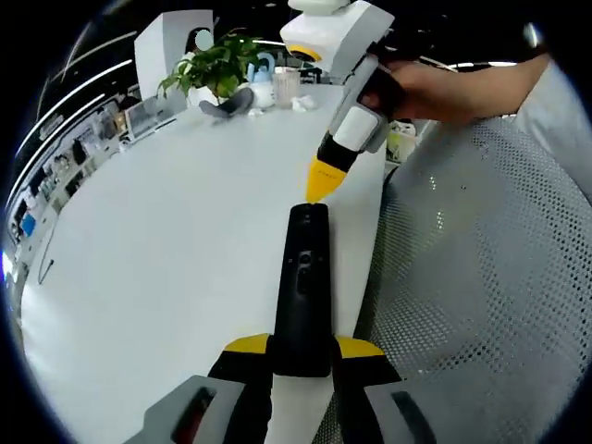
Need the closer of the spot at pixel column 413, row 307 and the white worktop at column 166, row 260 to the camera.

The spot at pixel column 413, row 307.

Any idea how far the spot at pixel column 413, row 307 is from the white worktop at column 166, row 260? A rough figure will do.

Around 230 mm.

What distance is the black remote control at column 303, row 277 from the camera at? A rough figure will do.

Around 129 mm.

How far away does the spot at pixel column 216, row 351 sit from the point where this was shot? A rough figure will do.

Around 114 mm.

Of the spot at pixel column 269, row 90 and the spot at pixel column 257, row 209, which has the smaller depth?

The spot at pixel column 257, row 209.

